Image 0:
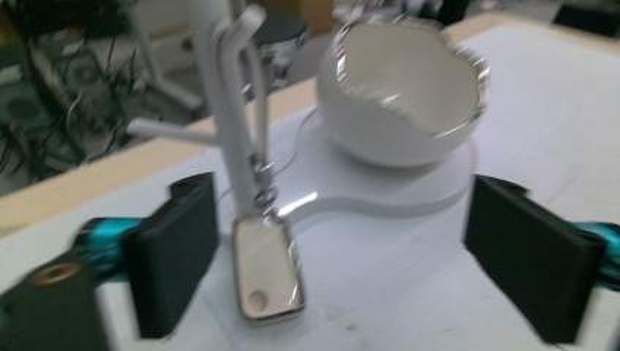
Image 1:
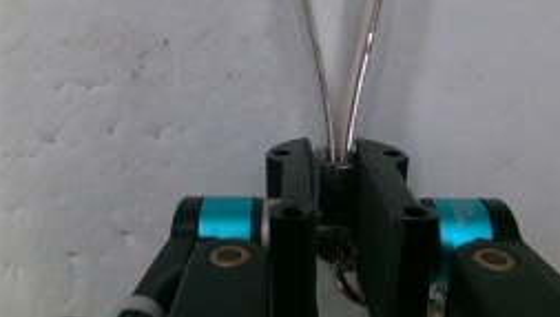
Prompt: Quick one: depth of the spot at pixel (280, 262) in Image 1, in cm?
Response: 7.4 centimetres

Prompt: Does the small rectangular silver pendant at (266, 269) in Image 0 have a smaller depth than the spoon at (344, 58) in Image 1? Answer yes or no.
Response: No

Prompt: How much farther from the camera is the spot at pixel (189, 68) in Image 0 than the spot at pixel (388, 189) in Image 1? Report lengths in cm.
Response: 175.7 centimetres

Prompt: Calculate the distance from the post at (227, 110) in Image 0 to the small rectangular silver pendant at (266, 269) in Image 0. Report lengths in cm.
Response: 10.8 centimetres

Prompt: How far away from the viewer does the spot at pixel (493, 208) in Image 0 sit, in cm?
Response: 8.3 centimetres

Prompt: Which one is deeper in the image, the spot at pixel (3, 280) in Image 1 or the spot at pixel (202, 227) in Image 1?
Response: The spot at pixel (3, 280) in Image 1

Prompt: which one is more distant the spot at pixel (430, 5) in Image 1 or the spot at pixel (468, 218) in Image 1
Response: The spot at pixel (430, 5) in Image 1

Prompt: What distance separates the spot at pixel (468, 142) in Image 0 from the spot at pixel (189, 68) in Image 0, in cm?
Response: 185.1 centimetres

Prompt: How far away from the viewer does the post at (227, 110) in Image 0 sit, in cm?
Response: 17.2 centimetres

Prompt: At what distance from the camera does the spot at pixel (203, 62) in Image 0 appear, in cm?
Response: 15.1 centimetres

